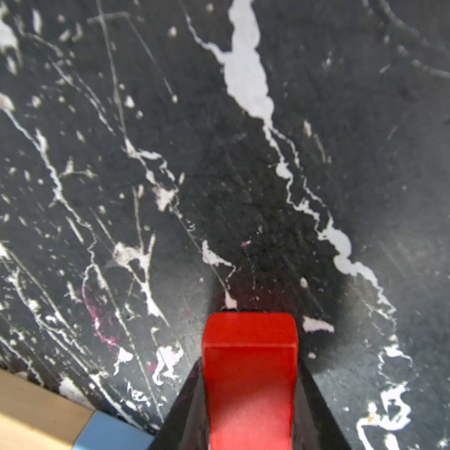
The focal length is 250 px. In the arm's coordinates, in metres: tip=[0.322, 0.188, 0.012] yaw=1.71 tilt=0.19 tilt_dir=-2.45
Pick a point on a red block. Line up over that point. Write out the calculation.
Red block: pixel (248, 341)
Where the gripper would land: (255, 372)
Error right in the image ≈ -0.001 m
Error up in the image ≈ 0.024 m
Image right, in the arm's axes = (cos(yaw), sin(yaw)) = (cos(1.71), sin(1.71)) = (-0.139, 0.990)
Image up, in the arm's axes = (-sin(yaw), cos(yaw)) = (-0.990, -0.139)
Move = error right × image right + error up × image up = -0.001 × (-0.139, 0.990) + 0.024 × (-0.990, -0.139) = (-0.024, -0.004) m
Goal = tip + move = (0.322, 0.188) + (-0.024, -0.004) = (0.298, 0.184) m
Length of the move = √((-0.024)² + (-0.004)²) = 0.024 m
Lined up before moving (within 0.02 m)? 0.024 ≥ 0.02, so no
